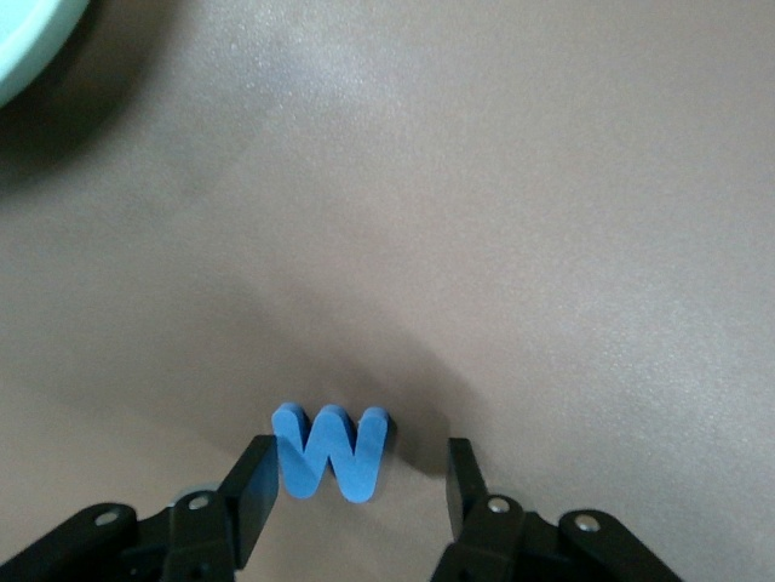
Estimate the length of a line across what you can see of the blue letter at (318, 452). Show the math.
Physical size ≈ 3.4 cm
Opposite edges: (279, 450), (381, 456)
Size in the image = sqrt((381 - 279)^2 + (456 - 450)^2) = 102 px
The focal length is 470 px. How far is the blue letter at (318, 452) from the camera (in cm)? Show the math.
Distance = focal length * physical size / size in the image = 470 * 3.4 / 102 = 15.7 cm
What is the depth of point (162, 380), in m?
0.164
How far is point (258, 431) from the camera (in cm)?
16.4
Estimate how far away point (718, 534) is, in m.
0.158
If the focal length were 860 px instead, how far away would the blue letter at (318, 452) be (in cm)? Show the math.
Distance = focal length * physical size / size in the image = 860 * 3.4 / 102 = 28.7 cm
